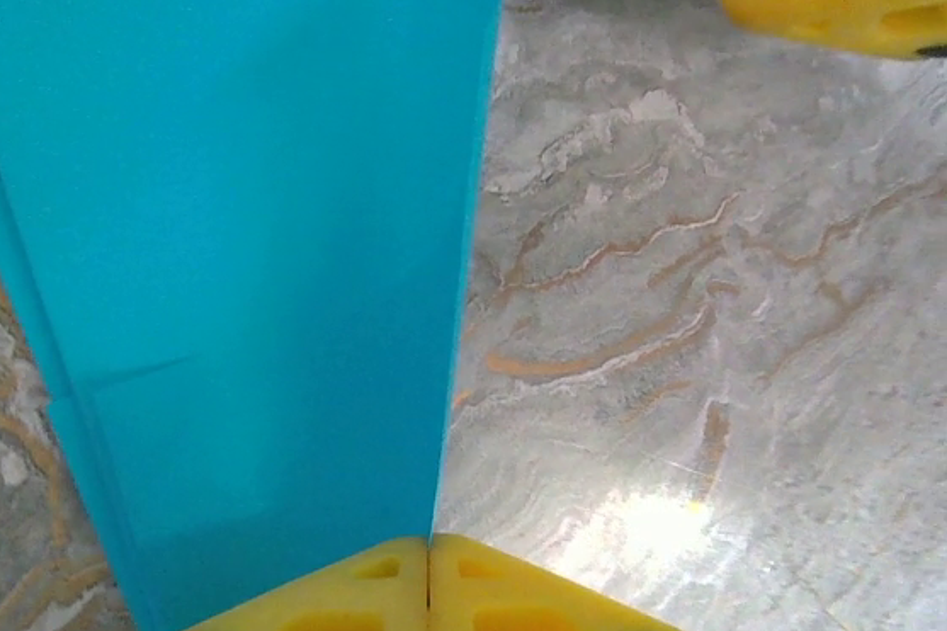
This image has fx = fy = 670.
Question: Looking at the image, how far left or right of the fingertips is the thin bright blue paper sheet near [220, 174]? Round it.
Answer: Left by 0.03 meters

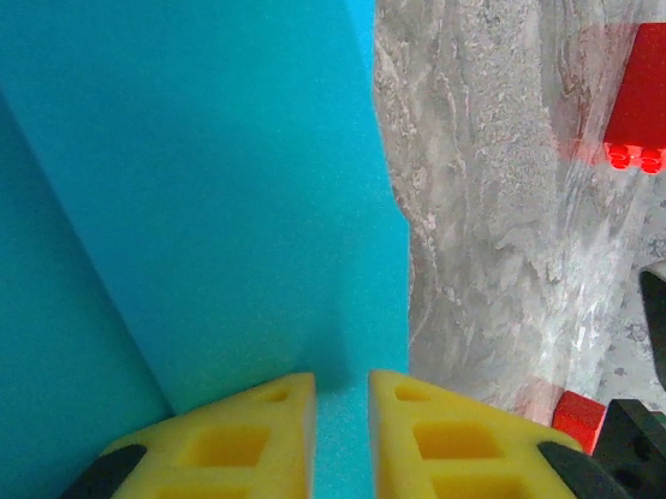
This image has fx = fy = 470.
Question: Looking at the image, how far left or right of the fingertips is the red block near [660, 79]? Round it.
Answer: Right by 0.18 meters

